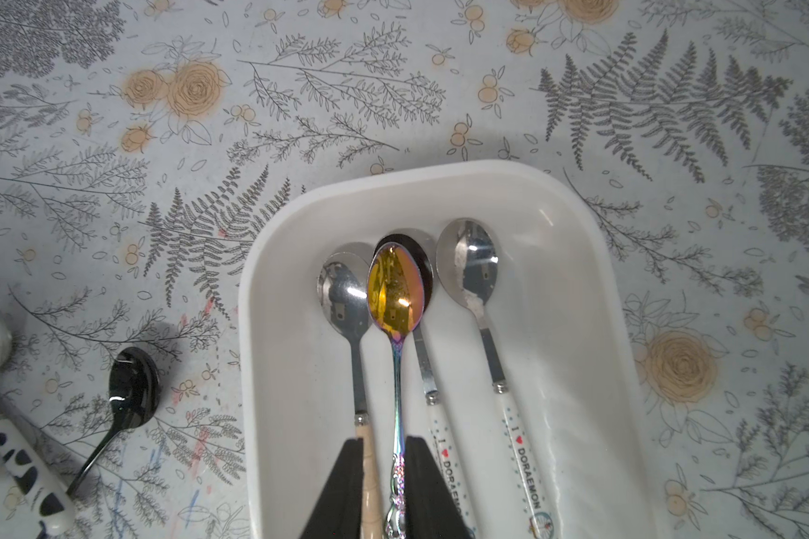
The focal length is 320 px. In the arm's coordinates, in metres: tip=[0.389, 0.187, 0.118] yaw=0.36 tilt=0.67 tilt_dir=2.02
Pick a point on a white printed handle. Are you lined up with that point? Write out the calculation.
White printed handle: at (542, 526)
Going straight down, the gripper lands at: (395, 400)
Error right in the image: about 0.078 m
Error up in the image: about -0.058 m
Image right, in the arm's axes = (cos(yaw), sin(yaw)) = (cos(0.36), sin(0.36)) = (0.936, 0.352)
Image up, in the arm's axes = (-sin(yaw), cos(yaw)) = (-0.352, 0.936)
Move = error right * image right + error up * image up = 0.078 * (0.936, 0.352) + (-0.058) * (-0.352, 0.936) = (0.093, -0.027) m
Target = tip + move = (0.389, 0.187) + (0.093, -0.027) = (0.482, 0.160) m
Length of the move = sqrt(0.093^2 + (-0.027)^2) = 0.097 m
Lined up (within 0.02 m)? 0.097 >= 0.02, so no
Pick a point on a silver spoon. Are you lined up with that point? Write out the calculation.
Silver spoon: at (467, 251)
Going straight down, the gripper lands at: (395, 400)
Error right in the image: about 0.042 m
Error up in the image: about 0.080 m
Image right, in the arm's axes = (cos(yaw), sin(yaw)) = (cos(0.36), sin(0.36)) = (0.936, 0.352)
Image up, in the arm's axes = (-sin(yaw), cos(yaw)) = (-0.352, 0.936)
Move = error right * image right + error up * image up = 0.042 * (0.936, 0.352) + 0.080 * (-0.352, 0.936) = (0.011, 0.090) m
Target = tip + move = (0.389, 0.187) + (0.011, 0.090) = (0.400, 0.277) m
Length of the move = sqrt(0.011^2 + 0.090^2) = 0.091 m
Lined up (within 0.02 m)? 0.091 >= 0.02, so no
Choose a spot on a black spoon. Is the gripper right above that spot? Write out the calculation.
Black spoon: at (133, 372)
Going straight down, the gripper lands at: (395, 400)
Error right in the image: about -0.154 m
Error up in the image: about 0.015 m
Image right, in the arm's axes = (cos(yaw), sin(yaw)) = (cos(0.36), sin(0.36)) = (0.936, 0.352)
Image up, in the arm's axes = (-sin(yaw), cos(yaw)) = (-0.352, 0.936)
Move = error right * image right + error up * image up = -0.154 * (0.936, 0.352) + 0.015 * (-0.352, 0.936) = (-0.149, -0.040) m
Target = tip + move = (0.389, 0.187) + (-0.149, -0.040) = (0.240, 0.147) m
Length of the move = sqrt((-0.149)^2 + (-0.040)^2) = 0.154 m
Lined up (within 0.02 m)? 0.154 >= 0.02, so no
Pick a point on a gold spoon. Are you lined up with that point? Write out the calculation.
Gold spoon: at (395, 279)
Going straight down, the gripper lands at: (395, 400)
Error right in the image: about 0.000 m
Error up in the image: about 0.065 m
Image right, in the arm's axes = (cos(yaw), sin(yaw)) = (cos(0.36), sin(0.36)) = (0.936, 0.352)
Image up, in the arm's axes = (-sin(yaw), cos(yaw)) = (-0.352, 0.936)
Move = error right * image right + error up * image up = 0.000 * (0.936, 0.352) + 0.065 * (-0.352, 0.936) = (-0.023, 0.061) m
Target = tip + move = (0.389, 0.187) + (-0.023, 0.061) = (0.366, 0.248) m
Length of the move = sqrt((-0.023)^2 + 0.061^2) = 0.065 m
Lined up (within 0.02 m)? 0.065 >= 0.02, so no
